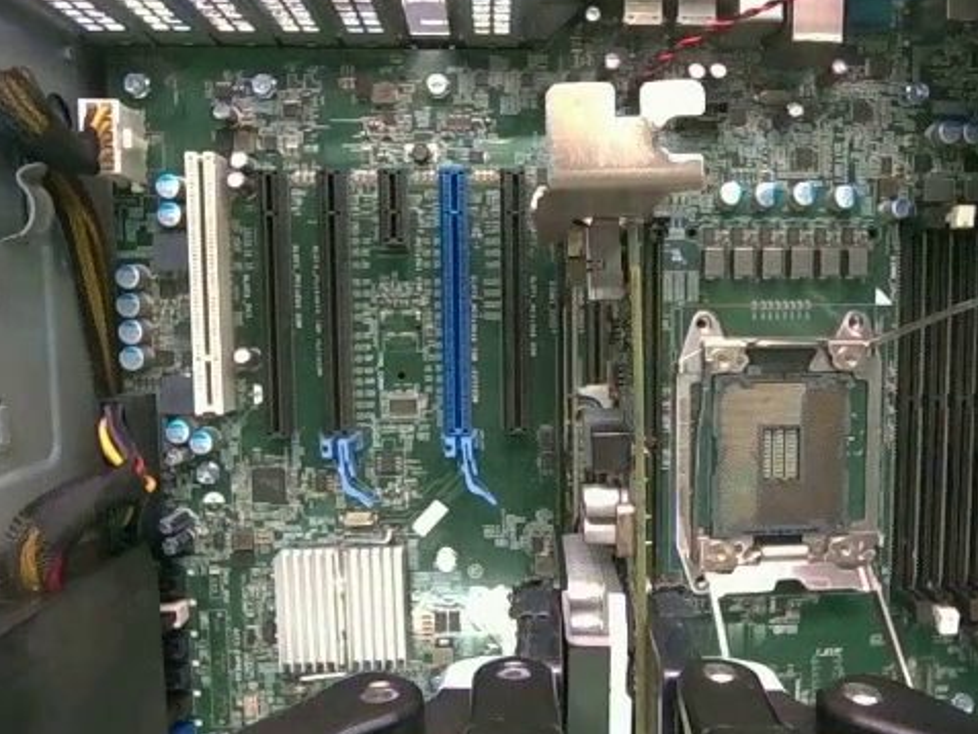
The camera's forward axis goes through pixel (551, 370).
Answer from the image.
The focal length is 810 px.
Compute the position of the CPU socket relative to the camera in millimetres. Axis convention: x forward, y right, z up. [292, 82, -30]
